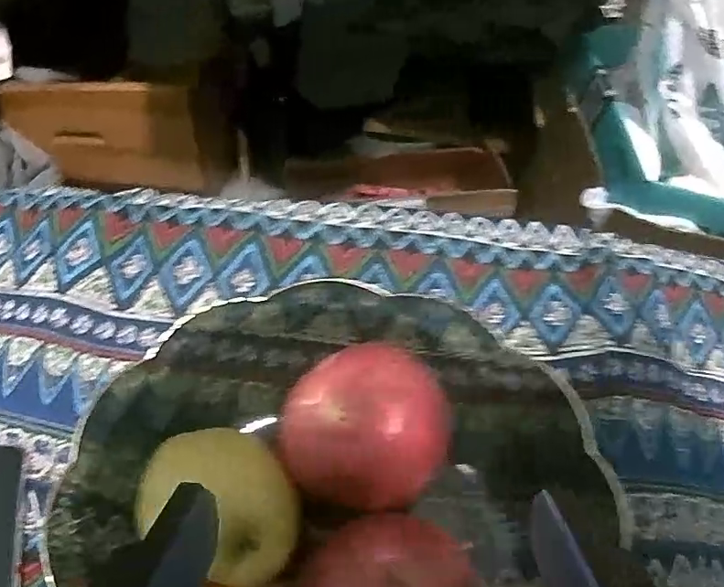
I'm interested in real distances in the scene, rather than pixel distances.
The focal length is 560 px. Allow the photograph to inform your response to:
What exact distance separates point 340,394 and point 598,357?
0.149 m

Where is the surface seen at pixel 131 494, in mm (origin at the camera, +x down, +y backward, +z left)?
(91, -233, 108)

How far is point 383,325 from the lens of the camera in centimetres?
26.6

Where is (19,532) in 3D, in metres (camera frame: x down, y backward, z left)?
(0.118, -0.229, 0.177)

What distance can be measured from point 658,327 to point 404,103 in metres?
0.595

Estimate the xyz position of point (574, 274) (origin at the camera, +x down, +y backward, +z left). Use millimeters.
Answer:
(-13, -323, -128)

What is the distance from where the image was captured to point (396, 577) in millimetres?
187

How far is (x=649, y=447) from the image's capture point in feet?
0.836

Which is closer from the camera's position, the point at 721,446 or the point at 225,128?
the point at 721,446

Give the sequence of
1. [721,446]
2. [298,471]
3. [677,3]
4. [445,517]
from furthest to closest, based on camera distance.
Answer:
1. [677,3]
2. [721,446]
3. [445,517]
4. [298,471]

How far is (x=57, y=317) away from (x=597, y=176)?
453mm

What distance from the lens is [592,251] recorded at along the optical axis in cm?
32.5

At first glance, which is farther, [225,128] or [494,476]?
[225,128]

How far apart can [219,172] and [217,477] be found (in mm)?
688

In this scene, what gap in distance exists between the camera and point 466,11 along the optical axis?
0.514 metres

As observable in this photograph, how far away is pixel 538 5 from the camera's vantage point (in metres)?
0.477

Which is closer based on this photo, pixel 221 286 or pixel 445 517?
pixel 445 517

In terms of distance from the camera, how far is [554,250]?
0.335m

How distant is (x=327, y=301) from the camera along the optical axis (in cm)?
26.9

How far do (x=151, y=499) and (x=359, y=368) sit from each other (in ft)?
0.327

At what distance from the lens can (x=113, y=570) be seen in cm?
7.6

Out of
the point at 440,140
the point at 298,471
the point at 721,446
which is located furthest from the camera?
the point at 440,140

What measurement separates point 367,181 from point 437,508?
0.570 meters
